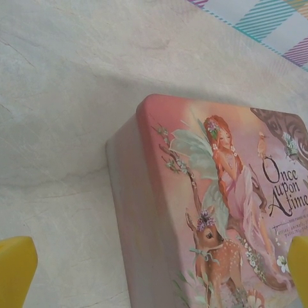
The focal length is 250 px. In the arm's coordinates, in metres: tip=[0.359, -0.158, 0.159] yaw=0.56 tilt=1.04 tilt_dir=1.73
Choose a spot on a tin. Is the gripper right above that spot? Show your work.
Tin: at (241, 148)
Spot straight below the gripper: (62, 266)
Gap right in the image: about 0.120 m
Gap up in the image: about 0.099 m
Image right, in the arm's axes = (cos(yaw), sin(yaw)) = (cos(0.56), sin(0.56)) = (0.847, 0.531)
Image up, in the arm's axes = (-sin(yaw), cos(yaw)) = (-0.531, 0.847)
Move = gap right * image right + gap up * image up = 0.120 * (0.847, 0.531) + 0.099 * (-0.531, 0.847) = (0.049, 0.148) m
New position = tip + move = (0.359, -0.158) + (0.049, 0.148) = (0.408, -0.010) m
Distance to move = sqrt(0.049^2 + 0.148^2) = 0.156 m
Lined up (within 0.02 m)? 0.156 >= 0.02, so no
